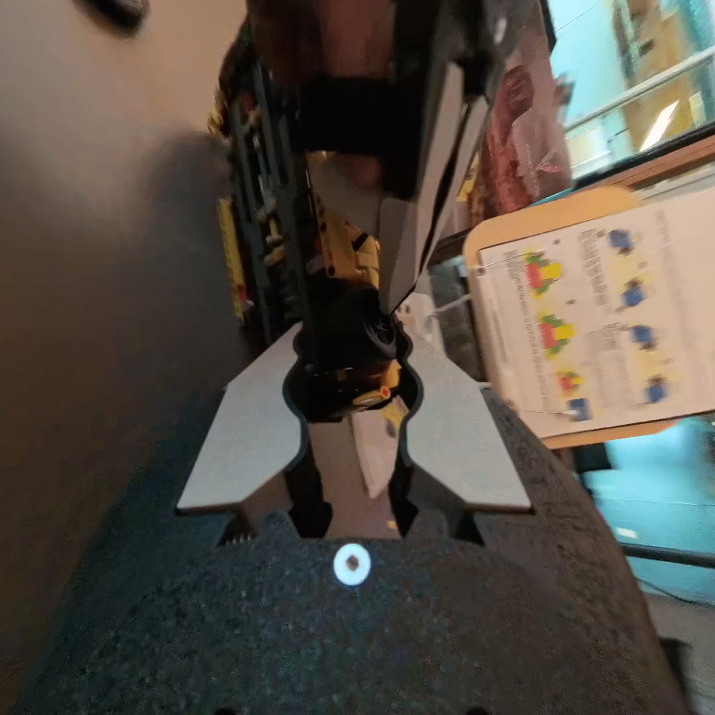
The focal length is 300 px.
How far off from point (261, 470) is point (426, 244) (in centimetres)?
12.9

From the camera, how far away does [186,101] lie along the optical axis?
0.239m

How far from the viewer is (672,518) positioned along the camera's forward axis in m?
3.251

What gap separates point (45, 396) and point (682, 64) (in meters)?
4.681

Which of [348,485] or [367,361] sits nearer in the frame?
[367,361]

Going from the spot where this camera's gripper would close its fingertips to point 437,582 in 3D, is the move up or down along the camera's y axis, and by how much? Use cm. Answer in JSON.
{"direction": "down", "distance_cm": 5.1}

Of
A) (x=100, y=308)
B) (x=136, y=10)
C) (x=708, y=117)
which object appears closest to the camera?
(x=100, y=308)

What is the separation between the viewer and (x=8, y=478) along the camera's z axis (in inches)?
5.06

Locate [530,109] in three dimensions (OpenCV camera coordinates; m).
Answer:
(0.229, -0.329, 0.398)

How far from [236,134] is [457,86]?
0.164m

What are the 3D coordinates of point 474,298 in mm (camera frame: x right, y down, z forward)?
(168, -85, 431)

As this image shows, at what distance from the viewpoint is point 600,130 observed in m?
3.327

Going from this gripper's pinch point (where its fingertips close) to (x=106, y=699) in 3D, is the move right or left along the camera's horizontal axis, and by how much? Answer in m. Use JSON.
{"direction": "left", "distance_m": 0.030}

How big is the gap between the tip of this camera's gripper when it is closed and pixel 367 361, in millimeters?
19

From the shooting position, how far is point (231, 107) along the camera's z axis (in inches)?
8.10

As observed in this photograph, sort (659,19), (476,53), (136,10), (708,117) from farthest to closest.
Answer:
(659,19) > (708,117) > (136,10) > (476,53)

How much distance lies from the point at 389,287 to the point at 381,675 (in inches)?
5.07

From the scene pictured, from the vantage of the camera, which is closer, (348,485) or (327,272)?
(327,272)

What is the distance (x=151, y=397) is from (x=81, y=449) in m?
0.040

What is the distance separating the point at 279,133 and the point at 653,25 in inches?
206.94

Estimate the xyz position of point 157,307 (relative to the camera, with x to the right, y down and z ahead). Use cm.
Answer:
(-12.8, -3.2, 19.2)

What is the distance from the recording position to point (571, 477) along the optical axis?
0.220 ft

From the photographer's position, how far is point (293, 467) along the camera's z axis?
0.229 feet

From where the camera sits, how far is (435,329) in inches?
24.71

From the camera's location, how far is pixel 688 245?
0.390 metres

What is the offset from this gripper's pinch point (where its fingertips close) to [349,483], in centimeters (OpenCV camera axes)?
(-0.8, 14.8, 16.4)

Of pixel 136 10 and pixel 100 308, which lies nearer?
pixel 100 308
